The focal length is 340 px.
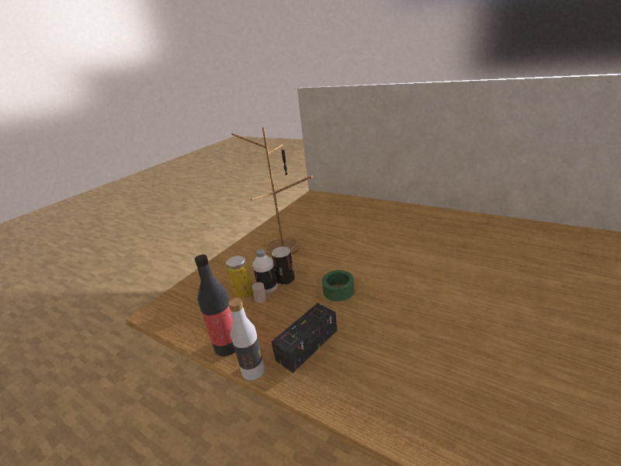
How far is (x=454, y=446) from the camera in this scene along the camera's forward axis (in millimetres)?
687

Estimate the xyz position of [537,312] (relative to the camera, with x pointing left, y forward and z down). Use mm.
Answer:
(-643, 977, 225)

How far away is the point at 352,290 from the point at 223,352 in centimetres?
43.1

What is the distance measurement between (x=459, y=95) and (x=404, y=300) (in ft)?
2.798

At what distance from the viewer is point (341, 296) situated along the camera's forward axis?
109.7 centimetres

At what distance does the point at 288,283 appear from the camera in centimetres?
120.9

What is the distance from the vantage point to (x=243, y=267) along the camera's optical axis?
1.120 m

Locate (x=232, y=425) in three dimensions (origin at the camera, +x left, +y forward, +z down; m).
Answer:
(0.350, 1.549, 0.863)

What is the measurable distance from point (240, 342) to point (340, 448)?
0.913m

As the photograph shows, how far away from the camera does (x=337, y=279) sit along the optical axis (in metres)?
1.176

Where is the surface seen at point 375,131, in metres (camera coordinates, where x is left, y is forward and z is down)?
(-0.302, 1.609, -0.473)

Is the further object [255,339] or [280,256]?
[280,256]

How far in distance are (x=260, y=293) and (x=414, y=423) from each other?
1.916ft

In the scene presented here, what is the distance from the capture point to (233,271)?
1.109m

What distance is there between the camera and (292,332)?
909mm

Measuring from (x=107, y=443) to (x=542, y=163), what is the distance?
7.110 ft

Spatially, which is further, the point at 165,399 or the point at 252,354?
the point at 165,399

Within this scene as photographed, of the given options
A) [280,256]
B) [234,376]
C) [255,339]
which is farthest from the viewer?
[280,256]

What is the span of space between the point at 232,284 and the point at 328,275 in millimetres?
321

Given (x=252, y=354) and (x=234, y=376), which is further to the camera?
(x=234, y=376)

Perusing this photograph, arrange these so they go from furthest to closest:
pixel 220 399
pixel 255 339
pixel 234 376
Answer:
pixel 220 399 > pixel 234 376 > pixel 255 339

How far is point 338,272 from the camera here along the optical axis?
1.162 meters

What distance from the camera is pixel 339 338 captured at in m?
0.969
